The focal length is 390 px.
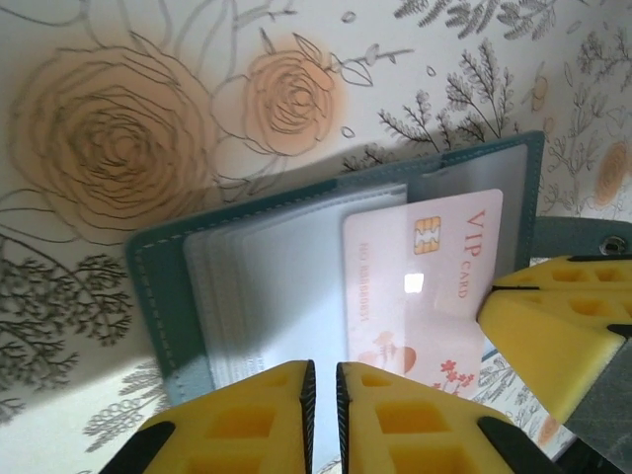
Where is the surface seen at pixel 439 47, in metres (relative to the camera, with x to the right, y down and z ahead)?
(0.039, -0.061, 0.123)

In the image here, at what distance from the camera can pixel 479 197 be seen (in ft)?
0.393

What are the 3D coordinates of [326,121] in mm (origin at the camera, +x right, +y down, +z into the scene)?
(2, -32, 107)

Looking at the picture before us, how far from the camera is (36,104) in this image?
2.80 inches

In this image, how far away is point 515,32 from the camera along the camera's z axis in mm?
141

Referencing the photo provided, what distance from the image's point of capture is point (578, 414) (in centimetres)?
11.4

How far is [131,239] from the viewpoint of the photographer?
0.281ft

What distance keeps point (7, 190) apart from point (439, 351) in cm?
13.1

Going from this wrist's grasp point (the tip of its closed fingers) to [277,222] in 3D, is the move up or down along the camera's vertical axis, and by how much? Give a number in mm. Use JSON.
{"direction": "up", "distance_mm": 38}

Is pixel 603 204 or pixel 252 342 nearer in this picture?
pixel 252 342

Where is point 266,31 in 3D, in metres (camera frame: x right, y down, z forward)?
(-0.013, -0.049, 0.091)

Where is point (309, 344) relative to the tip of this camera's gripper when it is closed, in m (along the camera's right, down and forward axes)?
(-0.005, -0.003, 0.019)

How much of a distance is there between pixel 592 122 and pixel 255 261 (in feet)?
0.643

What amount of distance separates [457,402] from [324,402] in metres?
0.067

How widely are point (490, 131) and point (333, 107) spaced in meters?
0.077

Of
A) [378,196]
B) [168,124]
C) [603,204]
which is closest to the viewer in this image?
[168,124]

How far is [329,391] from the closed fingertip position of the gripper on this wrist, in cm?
3.4

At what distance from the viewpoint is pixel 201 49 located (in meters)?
0.084

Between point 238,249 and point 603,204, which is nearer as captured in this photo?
point 238,249

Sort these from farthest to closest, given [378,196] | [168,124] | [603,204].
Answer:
1. [603,204]
2. [378,196]
3. [168,124]

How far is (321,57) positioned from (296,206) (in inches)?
1.57

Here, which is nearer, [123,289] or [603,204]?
[123,289]

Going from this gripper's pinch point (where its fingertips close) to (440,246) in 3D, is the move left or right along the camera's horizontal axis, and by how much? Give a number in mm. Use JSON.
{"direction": "right", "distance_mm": 36}

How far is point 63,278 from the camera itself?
8.2cm

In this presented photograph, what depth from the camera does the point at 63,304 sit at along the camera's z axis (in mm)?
83

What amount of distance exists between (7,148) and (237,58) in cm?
5.0

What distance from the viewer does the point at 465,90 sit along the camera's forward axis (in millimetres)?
135
